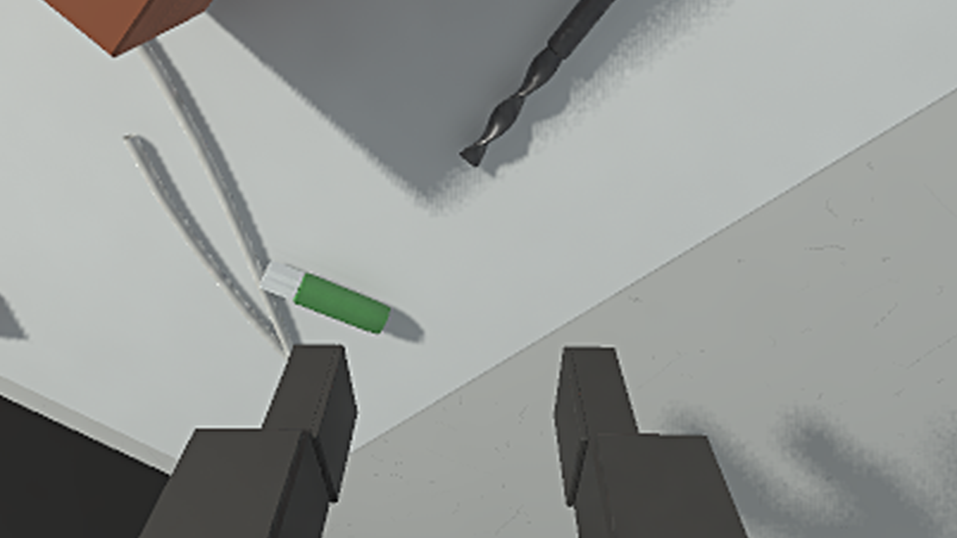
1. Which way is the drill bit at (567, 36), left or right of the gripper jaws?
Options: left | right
right
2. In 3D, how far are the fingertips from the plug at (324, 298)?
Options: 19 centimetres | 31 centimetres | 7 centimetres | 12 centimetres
12 centimetres
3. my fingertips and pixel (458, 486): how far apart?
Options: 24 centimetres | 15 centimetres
24 centimetres
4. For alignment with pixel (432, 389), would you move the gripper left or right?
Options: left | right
left
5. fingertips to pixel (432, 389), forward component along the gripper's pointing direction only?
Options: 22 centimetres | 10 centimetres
10 centimetres
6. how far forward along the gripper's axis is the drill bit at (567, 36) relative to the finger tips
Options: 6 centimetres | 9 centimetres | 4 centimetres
9 centimetres
